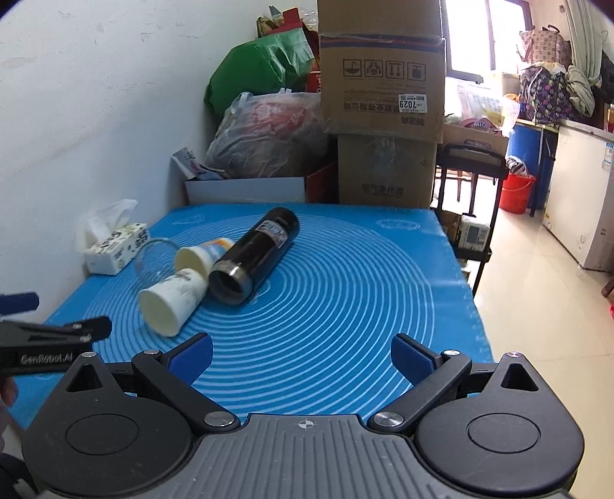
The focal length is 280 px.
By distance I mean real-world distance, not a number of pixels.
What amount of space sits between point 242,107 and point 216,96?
169mm

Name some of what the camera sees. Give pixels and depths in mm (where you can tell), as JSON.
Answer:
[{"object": "black flask", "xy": [255, 255], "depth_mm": 392}, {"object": "clear glass cup", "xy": [154, 256]}, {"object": "tiled floor", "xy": [537, 291], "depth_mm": 1034}]

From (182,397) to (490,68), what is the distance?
11.895ft

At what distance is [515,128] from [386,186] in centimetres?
206.5

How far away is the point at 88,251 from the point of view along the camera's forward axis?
0.456 meters

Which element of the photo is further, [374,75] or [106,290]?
[374,75]

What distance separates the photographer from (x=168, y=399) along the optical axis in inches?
2.49

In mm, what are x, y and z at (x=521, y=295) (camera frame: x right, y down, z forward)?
(983, 119, 1028)

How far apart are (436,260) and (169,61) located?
863 millimetres

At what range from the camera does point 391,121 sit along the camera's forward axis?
526mm

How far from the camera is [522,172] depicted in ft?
5.489

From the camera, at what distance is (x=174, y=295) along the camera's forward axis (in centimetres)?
32.4

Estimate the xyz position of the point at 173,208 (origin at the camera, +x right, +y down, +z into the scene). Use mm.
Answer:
(-385, -179, 772)

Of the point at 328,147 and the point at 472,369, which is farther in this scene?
the point at 328,147

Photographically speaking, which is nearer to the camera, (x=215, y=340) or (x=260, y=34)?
(x=215, y=340)

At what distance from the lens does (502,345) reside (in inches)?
32.52

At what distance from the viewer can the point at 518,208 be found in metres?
1.784

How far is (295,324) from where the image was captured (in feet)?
1.148
